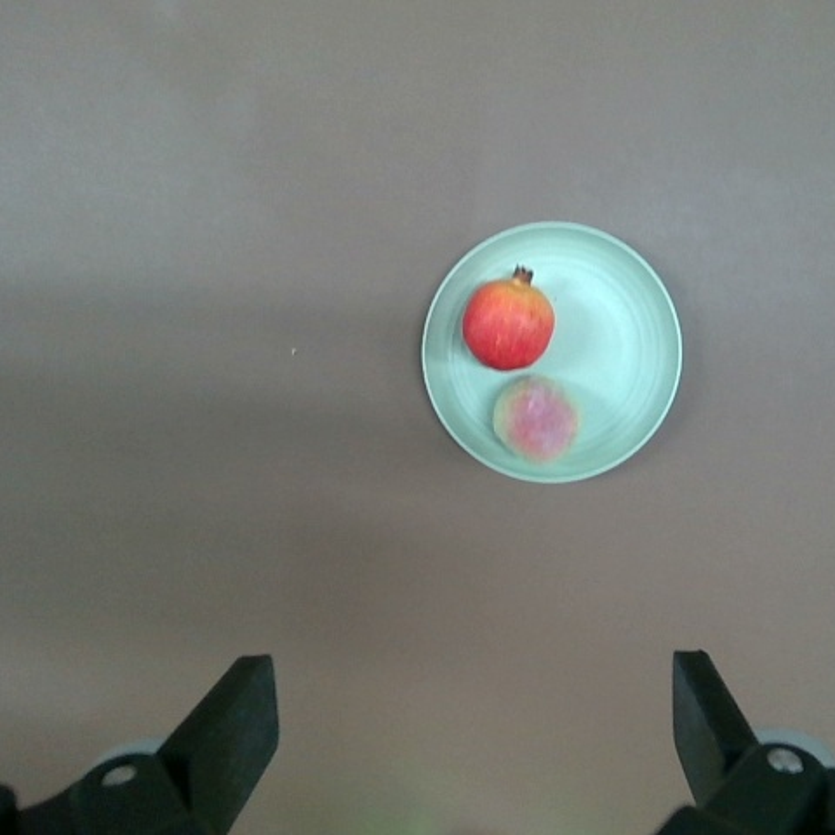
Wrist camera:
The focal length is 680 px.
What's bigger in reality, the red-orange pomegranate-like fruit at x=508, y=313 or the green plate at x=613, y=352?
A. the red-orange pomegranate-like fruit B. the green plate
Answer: B. the green plate
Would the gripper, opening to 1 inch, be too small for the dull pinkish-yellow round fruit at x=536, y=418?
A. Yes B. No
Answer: A. Yes
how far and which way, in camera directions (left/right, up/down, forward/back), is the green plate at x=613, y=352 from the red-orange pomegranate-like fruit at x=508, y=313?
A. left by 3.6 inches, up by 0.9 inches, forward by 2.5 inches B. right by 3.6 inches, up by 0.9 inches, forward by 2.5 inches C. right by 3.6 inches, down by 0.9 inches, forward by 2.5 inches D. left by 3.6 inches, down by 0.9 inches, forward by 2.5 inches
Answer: C. right by 3.6 inches, down by 0.9 inches, forward by 2.5 inches
